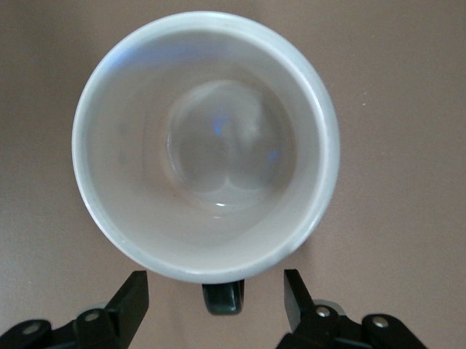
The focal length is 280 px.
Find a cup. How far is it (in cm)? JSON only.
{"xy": [206, 143], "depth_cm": 18.3}
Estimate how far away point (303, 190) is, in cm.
11.2
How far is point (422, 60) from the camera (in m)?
0.17
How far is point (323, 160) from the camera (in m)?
0.10
